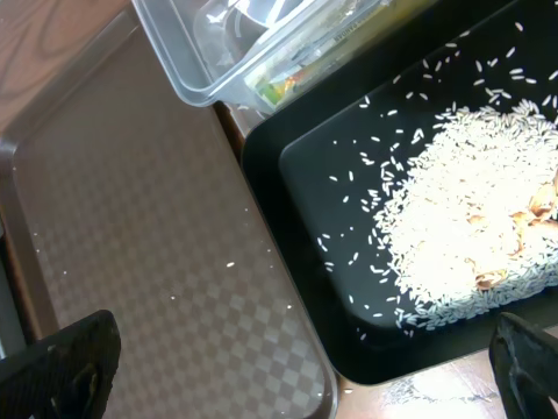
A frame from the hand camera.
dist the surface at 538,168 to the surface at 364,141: 4.3 inches.
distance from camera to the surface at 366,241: 10.5 inches.
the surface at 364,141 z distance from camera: 10.5 inches.
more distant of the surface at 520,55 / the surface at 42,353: The surface at 520,55.
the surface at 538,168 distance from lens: 8.5 inches.
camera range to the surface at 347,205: 10.8 inches.
